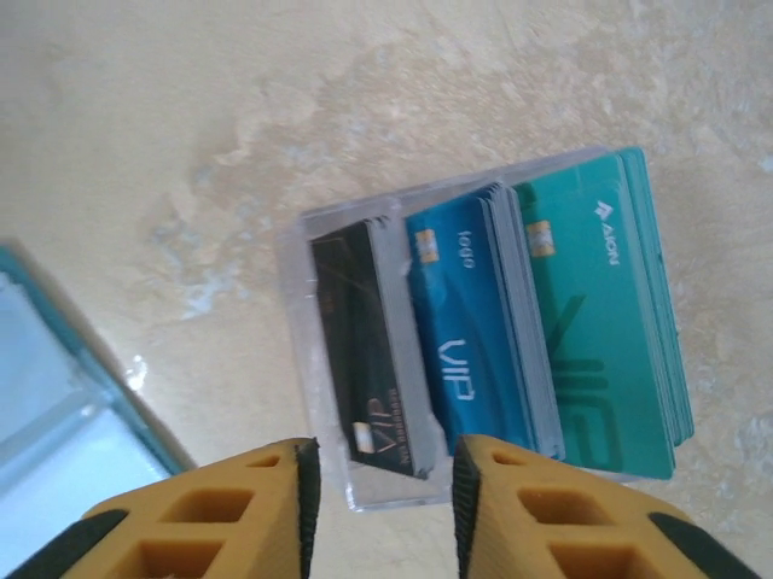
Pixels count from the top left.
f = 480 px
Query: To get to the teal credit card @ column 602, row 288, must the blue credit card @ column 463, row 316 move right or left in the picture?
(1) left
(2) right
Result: (2) right
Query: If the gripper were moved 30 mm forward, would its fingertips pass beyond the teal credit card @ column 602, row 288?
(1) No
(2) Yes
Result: (1) No
